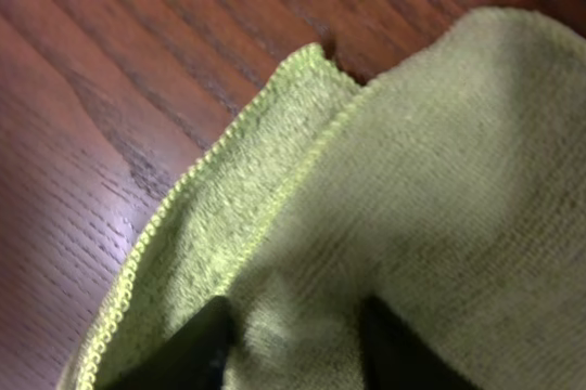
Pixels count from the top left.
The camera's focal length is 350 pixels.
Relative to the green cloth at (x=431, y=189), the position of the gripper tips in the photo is lower.
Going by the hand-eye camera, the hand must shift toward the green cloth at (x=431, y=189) up.
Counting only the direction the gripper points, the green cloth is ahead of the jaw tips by 0.8 cm.
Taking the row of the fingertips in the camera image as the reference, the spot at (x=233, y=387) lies below it.
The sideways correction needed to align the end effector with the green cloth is 3.5 cm right.
